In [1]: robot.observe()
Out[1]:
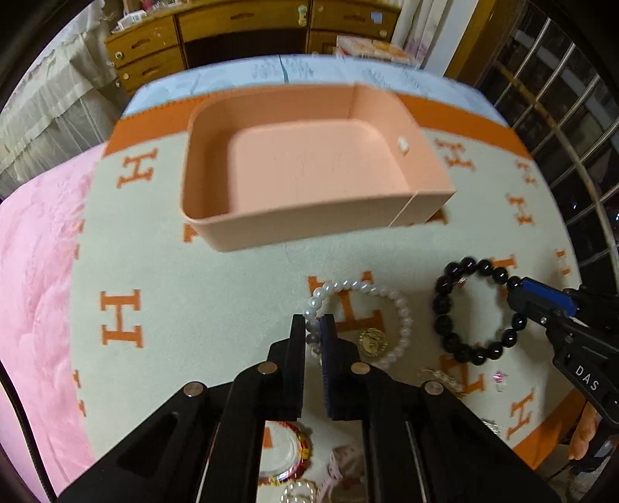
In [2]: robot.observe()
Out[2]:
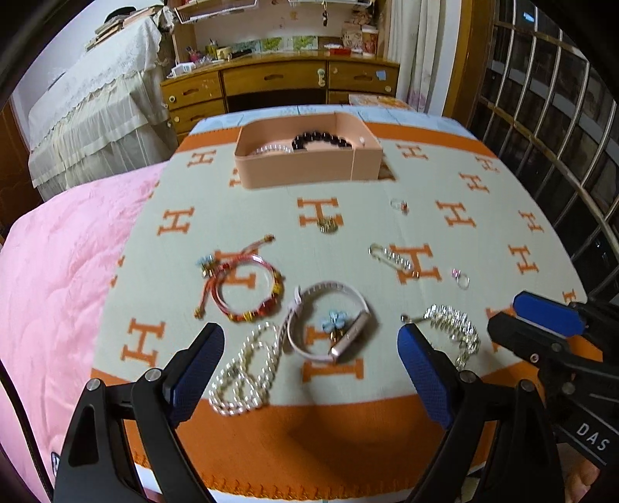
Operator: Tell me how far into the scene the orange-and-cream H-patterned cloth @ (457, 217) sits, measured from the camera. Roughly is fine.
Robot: 25 centimetres.
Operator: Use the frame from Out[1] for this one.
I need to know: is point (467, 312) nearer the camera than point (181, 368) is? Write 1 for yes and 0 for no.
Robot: 0
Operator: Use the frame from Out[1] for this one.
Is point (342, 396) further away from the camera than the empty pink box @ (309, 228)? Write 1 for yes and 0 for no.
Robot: 0
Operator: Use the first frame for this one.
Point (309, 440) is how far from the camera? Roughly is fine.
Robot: 13 centimetres.
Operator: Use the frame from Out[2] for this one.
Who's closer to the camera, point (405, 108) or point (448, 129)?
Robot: Point (448, 129).
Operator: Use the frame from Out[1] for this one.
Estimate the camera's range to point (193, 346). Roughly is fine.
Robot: 14 centimetres.
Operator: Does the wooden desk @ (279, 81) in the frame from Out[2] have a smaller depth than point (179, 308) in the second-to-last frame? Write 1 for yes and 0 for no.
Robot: 0
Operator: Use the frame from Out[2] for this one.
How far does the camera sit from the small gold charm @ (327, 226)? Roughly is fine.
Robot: 24 centimetres.
